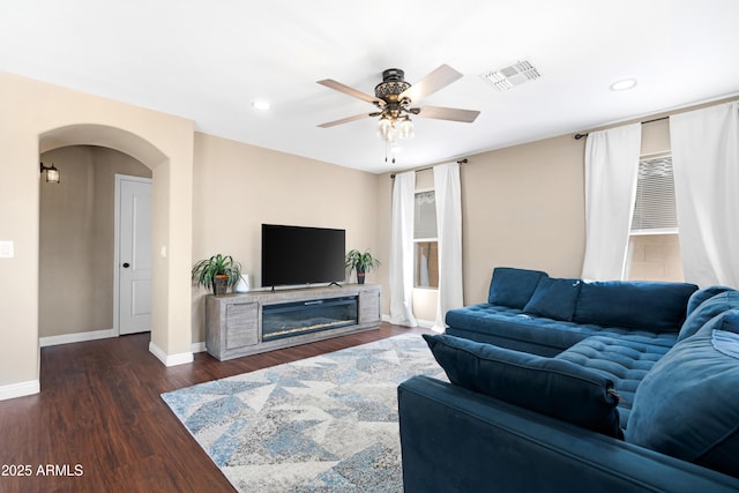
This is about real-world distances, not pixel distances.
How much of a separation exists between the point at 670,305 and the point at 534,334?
109 cm

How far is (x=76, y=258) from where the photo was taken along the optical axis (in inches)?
182

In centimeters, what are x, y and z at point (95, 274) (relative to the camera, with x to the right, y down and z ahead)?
(-366, 37, 474)

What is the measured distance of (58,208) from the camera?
449cm

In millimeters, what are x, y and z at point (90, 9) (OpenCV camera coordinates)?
(-1621, -1376, 2066)

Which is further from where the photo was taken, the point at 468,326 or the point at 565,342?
the point at 468,326

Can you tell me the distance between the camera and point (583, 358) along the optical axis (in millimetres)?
2211

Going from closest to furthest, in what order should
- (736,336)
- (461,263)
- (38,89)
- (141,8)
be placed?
(736,336)
(141,8)
(38,89)
(461,263)

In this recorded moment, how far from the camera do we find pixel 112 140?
3.64 metres

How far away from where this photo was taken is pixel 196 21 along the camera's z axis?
2.15 metres

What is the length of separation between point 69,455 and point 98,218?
12.0 ft

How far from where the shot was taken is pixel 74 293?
4.59 metres

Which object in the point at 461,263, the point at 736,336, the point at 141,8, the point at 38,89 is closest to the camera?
the point at 736,336

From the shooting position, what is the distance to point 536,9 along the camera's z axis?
2.04 meters

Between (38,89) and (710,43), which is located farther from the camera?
(38,89)

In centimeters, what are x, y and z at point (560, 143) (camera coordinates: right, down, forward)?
(225, -121, 418)

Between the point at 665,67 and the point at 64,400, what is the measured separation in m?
5.26

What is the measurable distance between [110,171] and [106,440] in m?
3.92

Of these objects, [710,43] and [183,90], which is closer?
[710,43]

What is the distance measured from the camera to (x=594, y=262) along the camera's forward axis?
3.80 metres

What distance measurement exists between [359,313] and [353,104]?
297cm

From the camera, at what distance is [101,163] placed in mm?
4766

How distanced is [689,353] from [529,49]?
2111 millimetres
